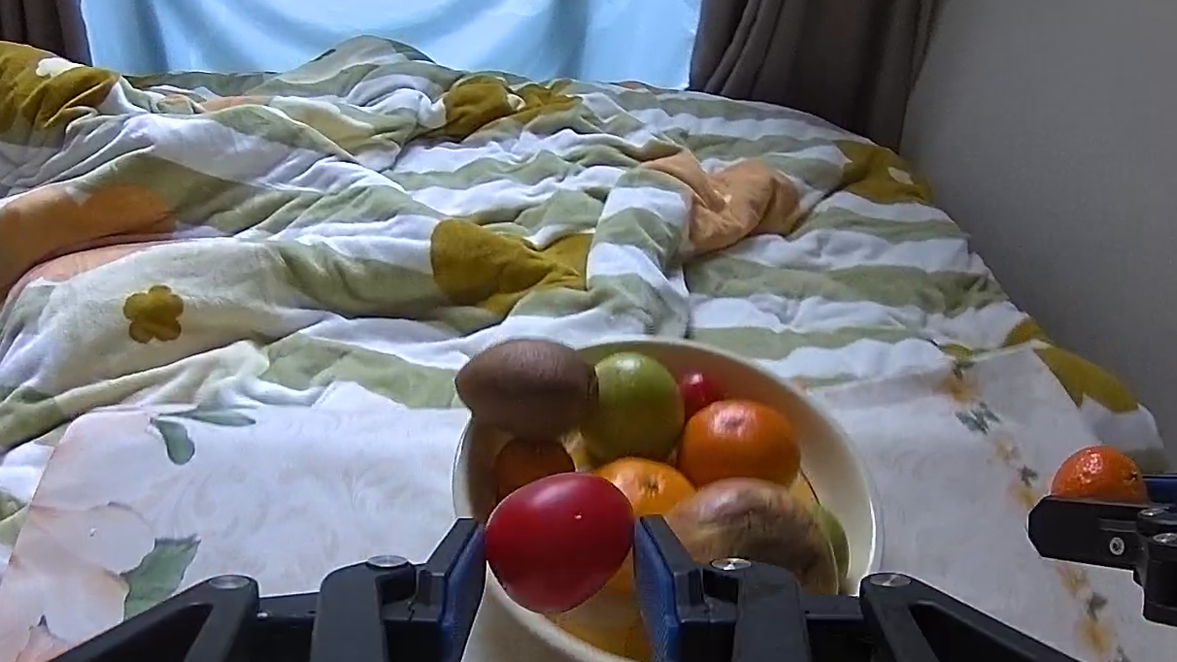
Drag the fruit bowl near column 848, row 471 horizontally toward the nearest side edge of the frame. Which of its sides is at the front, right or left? right
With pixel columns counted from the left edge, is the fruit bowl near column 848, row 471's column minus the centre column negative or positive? positive
